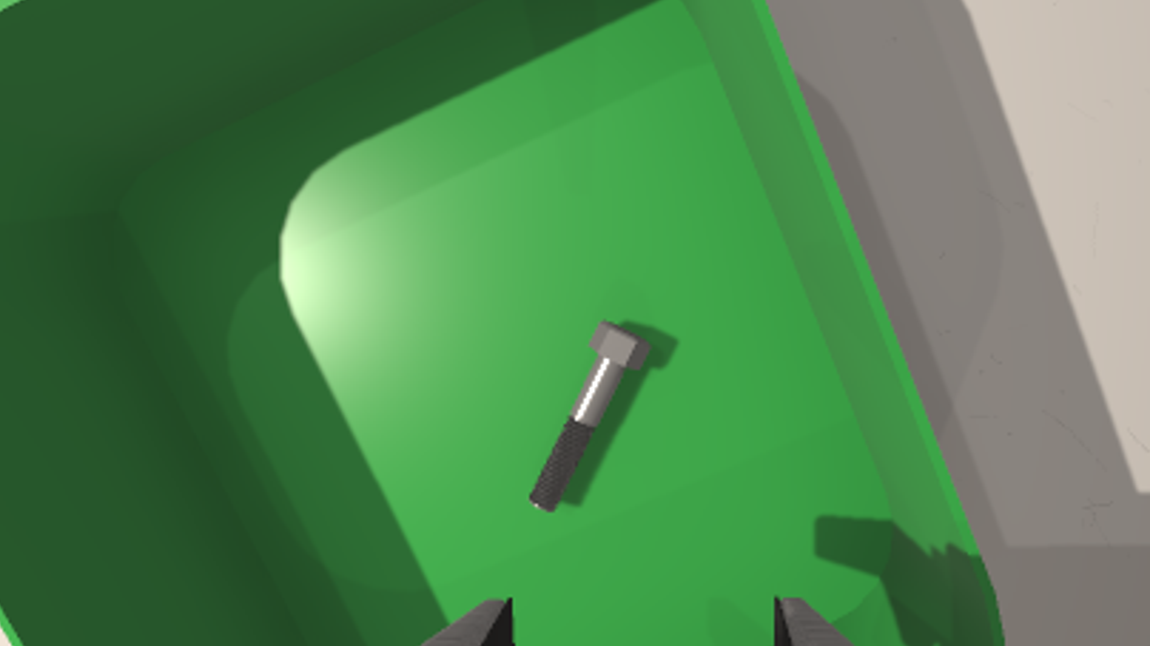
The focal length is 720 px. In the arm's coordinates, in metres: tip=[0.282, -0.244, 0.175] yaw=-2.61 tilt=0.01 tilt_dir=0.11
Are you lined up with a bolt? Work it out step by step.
Bolt: pixel (587, 408)
Going straight down, the gripper lands at: (664, 498)
Offset right in the picture ~ -0.023 m
Offset up in the picture ~ 0.033 m
Picture right, in the arm's axes = (cos(yaw), sin(yaw)) = (cos(-2.61), sin(-2.61)) = (-0.862, -0.507)
Picture up, in the arm's axes = (-sin(yaw), cos(yaw)) = (0.507, -0.862)
Move = offset right * picture right + offset up * picture up = -0.023 * (-0.862, -0.507) + 0.033 * (0.507, -0.862) = (0.037, -0.017) m
Target = tip + move = (0.282, -0.244) + (0.037, -0.017) = (0.319, -0.261) m
Length of the move = sqrt(0.037**2 + (-0.017)**2) = 0.041 m
Lined up (within 0.02 m)? 0.041 >= 0.02, so no
